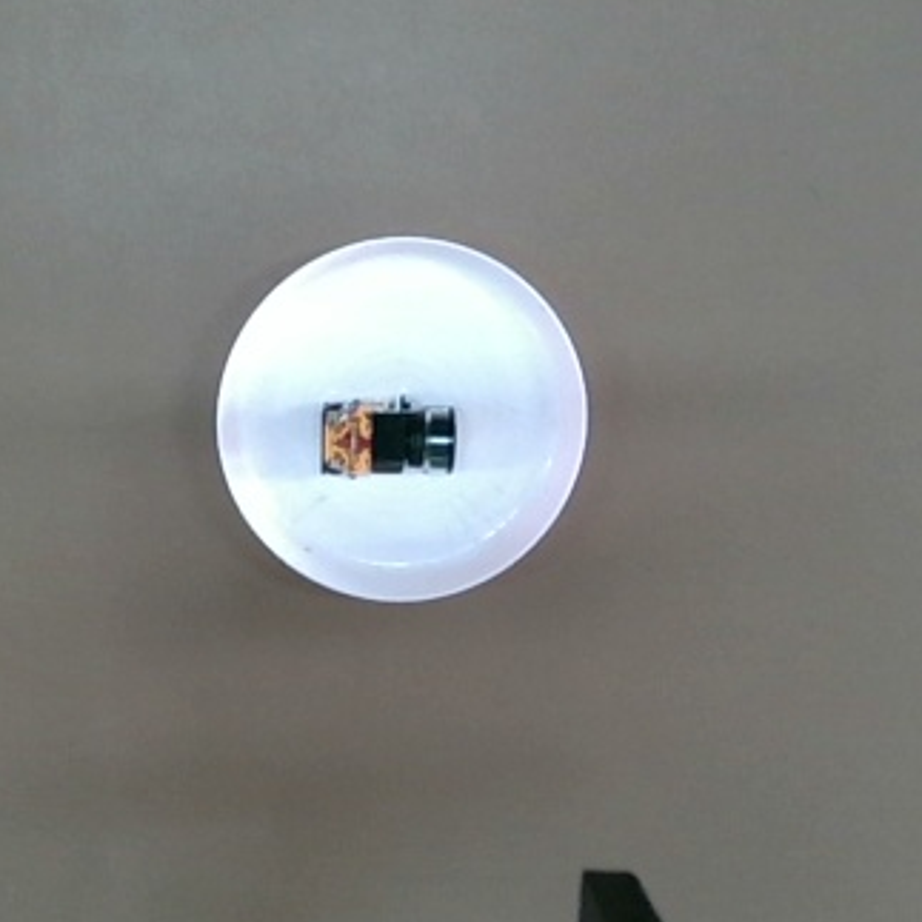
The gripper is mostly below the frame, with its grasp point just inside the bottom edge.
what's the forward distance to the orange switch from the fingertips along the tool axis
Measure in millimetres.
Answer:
approximately 388 mm
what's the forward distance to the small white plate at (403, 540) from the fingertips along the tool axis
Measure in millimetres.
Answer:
approximately 423 mm
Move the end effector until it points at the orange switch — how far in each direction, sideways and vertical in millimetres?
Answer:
40 mm right and 43 mm up
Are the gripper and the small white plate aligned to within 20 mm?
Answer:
nope
